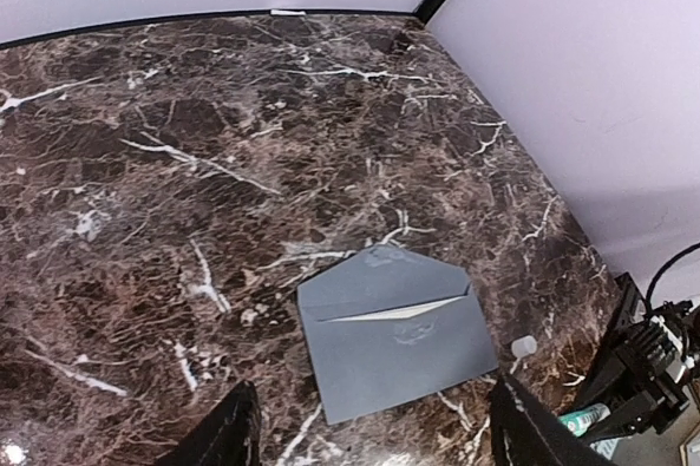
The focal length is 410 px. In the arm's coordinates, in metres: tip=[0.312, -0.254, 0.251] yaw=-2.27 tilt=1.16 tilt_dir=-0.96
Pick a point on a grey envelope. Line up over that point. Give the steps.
Grey envelope: pixel (394, 323)
Going straight down, the gripper lands at: (216, 427)
Offset right in the image ≈ 0.159 m
Offset up in the image ≈ 0.115 m
Image right, in the arm's axes = (cos(yaw), sin(yaw)) = (cos(-2.27), sin(-2.27)) = (-0.644, -0.765)
Image up, in the arm's axes = (-sin(yaw), cos(yaw)) = (0.765, -0.644)
Move = offset right · image right + offset up · image up = 0.159 · (-0.644, -0.765) + 0.115 · (0.765, -0.644) = (-0.014, -0.196) m
Goal = tip + move = (0.312, -0.254) + (-0.014, -0.196) = (0.298, -0.450) m
Distance to move = √((-0.014)² + (-0.196)²) = 0.196 m
Lined up before the move (within 0.02 m)? 0.196 ≥ 0.02, so no
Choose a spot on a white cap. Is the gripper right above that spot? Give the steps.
White cap: pixel (523, 347)
Going straight down, the gripper lands at: (216, 427)
Offset right in the image ≈ 0.335 m
Offset up in the image ≈ 0.102 m
Image right, in the arm's axes = (cos(yaw), sin(yaw)) = (cos(-2.27), sin(-2.27)) = (-0.644, -0.765)
Image up, in the arm's axes = (-sin(yaw), cos(yaw)) = (0.765, -0.644)
Move = offset right · image right + offset up · image up = 0.335 · (-0.644, -0.765) + 0.102 · (0.765, -0.644) = (-0.138, -0.322) m
Goal = tip + move = (0.312, -0.254) + (-0.138, -0.322) = (0.174, -0.576) m
Distance to move = √((-0.138)² + (-0.322)²) = 0.350 m
Lined up (within 0.02 m)? 0.350 ≥ 0.02, so no
